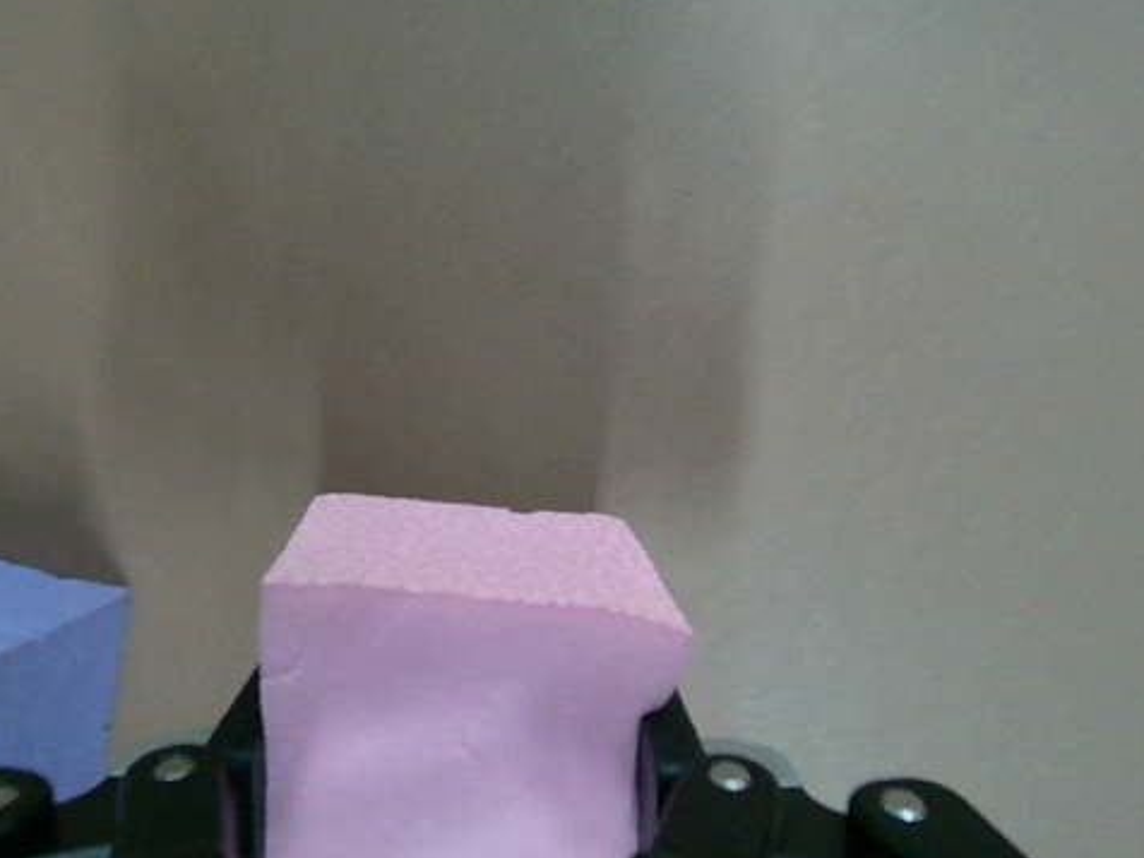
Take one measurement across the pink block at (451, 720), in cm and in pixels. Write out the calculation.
Actual size ≈ 5.0 cm
Endpoints: (262, 712), (634, 728)
Apparent size = √((634 - 262)² + (728 - 712)²) = 372 px
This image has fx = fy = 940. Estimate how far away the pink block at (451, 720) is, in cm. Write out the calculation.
Depth = focal length · actual size / apparent size = 940 · 5.0 / 372 = 12.6 cm
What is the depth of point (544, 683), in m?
0.12
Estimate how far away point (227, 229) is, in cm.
21.7
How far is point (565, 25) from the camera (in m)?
0.21
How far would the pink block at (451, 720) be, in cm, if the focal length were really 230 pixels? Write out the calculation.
Depth = focal length · actual size / apparent size = 230 · 5.0 / 372 = 3.1 cm
